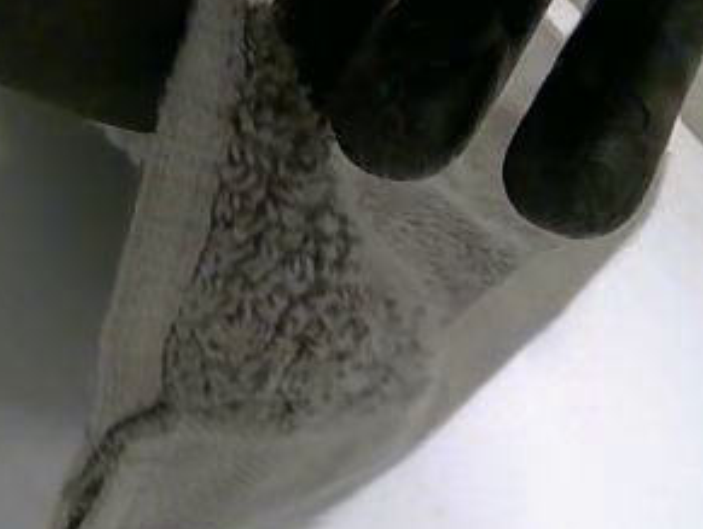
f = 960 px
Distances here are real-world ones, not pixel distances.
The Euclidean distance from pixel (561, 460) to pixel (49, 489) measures one hundred thirty-nine millimetres.
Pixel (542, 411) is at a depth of two hundred forty-nine millimetres.
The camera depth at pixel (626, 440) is two hundred sixty-nine millimetres.
